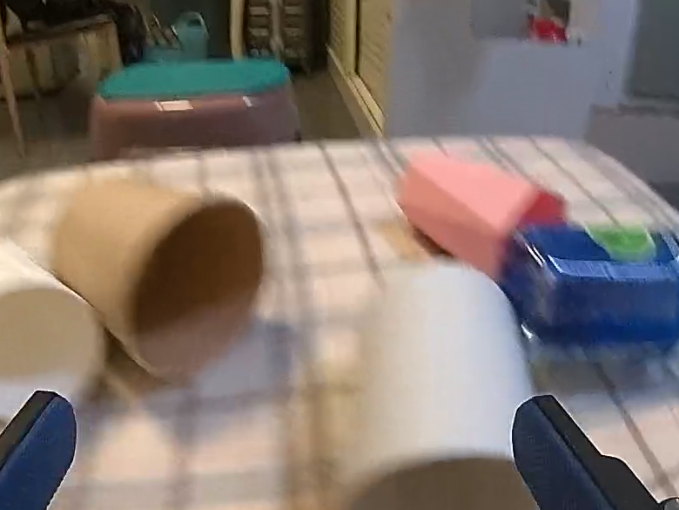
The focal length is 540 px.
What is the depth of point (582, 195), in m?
0.39
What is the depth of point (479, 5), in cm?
117.3
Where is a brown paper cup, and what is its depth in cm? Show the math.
Pixel: (170, 268)
Opposite edges: (52, 258), (254, 301)
Apparent size = √((254 - 52)² + (301 - 258)²) = 207 px
Actual size ≈ 10.7 cm
Depth = focal length × actual size / apparent size = 540 × 10.7 / 207 = 27.9 cm
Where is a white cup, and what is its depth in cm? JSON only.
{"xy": [431, 480], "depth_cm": 14.3}
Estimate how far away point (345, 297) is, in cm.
30.2
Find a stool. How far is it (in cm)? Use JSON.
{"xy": [218, 103], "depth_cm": 75.2}
